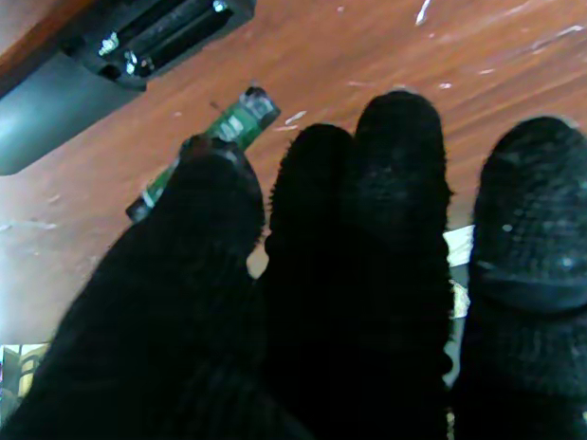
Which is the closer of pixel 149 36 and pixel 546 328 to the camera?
pixel 546 328

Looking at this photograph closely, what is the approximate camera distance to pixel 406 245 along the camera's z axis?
0.11 meters

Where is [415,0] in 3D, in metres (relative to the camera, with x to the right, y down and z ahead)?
(0.043, -0.078, 0.198)

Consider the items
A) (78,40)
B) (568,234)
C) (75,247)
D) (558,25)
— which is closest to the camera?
(568,234)

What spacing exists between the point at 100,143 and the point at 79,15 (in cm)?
8.6

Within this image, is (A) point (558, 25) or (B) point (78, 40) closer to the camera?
(B) point (78, 40)

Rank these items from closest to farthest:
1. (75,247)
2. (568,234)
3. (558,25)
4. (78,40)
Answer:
1. (568,234)
2. (78,40)
3. (558,25)
4. (75,247)

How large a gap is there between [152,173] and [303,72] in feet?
0.35

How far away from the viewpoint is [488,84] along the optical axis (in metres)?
0.26

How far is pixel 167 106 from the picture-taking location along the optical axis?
8.82 inches

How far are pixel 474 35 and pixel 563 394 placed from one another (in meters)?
0.16

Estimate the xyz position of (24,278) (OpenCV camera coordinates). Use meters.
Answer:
(-0.224, 0.048, 0.407)

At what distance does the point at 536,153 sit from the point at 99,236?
1.034 ft

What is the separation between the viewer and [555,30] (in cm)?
23.3

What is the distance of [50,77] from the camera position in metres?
0.17

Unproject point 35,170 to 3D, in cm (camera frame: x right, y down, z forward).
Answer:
(-12.8, -2.5, 24.7)

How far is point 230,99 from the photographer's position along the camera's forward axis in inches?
8.99

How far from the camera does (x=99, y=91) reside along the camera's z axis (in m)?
0.18

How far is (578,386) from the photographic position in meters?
0.11

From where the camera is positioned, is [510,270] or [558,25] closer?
[510,270]

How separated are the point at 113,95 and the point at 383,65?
0.373 ft

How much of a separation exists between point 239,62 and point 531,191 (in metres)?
0.14

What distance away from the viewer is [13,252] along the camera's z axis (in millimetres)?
344
